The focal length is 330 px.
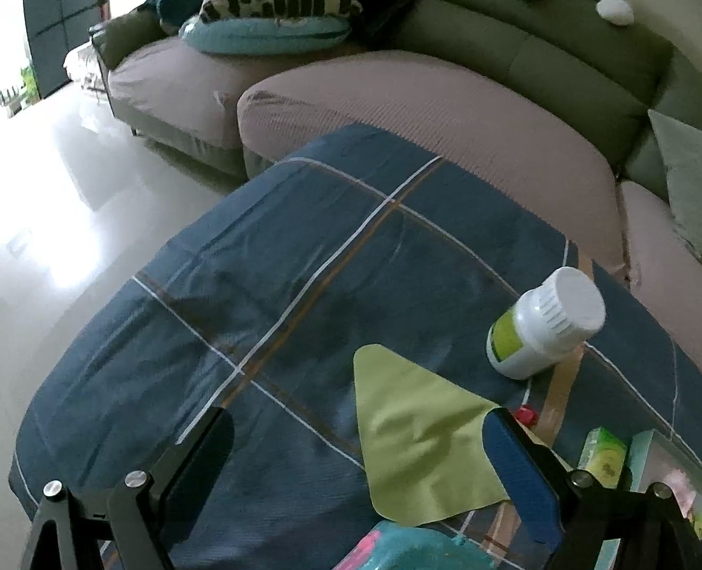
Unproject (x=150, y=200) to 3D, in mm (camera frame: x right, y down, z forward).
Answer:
(-702, -318, 975)

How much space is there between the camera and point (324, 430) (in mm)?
207

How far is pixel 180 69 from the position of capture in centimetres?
63.2

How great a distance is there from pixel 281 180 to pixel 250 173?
44.4cm

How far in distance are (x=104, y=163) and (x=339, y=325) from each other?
1.51 metres

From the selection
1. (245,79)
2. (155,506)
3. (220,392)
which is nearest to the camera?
(155,506)

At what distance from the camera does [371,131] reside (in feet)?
1.38

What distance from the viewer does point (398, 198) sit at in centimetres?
33.0

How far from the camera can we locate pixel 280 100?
53.8 cm

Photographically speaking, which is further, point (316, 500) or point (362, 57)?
point (362, 57)

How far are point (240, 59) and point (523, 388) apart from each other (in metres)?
0.83

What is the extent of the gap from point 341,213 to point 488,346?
178 mm

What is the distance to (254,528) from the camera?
16.0cm

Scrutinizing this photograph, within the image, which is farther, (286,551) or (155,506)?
(286,551)

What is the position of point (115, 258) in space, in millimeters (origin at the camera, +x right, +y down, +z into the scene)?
(-741, -106, 837)

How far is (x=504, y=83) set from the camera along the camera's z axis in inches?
27.33

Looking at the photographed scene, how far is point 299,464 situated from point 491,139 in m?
0.53

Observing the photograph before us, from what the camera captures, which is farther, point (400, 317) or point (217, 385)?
point (400, 317)

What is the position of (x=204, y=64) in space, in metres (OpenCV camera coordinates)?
(-0.357, -0.555, 0.613)

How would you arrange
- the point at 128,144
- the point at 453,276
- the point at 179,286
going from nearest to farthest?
the point at 179,286
the point at 453,276
the point at 128,144

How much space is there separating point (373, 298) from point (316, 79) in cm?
51.3

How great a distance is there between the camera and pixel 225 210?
297 mm

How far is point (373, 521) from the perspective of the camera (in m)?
0.17
